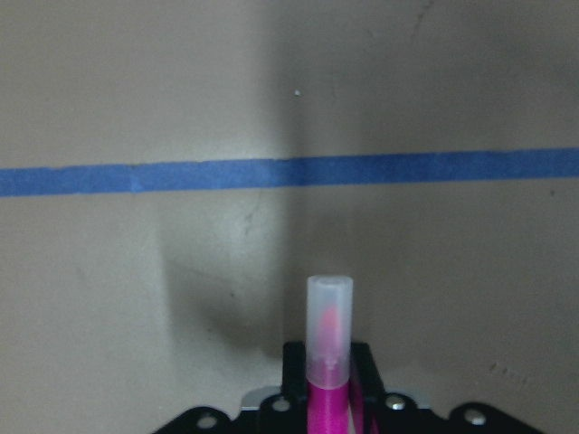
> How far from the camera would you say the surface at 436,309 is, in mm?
157 mm
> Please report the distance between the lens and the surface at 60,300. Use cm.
16.0 cm
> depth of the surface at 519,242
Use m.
0.153 m
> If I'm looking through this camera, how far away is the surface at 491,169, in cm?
14.9 cm
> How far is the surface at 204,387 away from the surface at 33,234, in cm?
8.7 cm
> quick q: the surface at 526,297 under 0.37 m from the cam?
yes
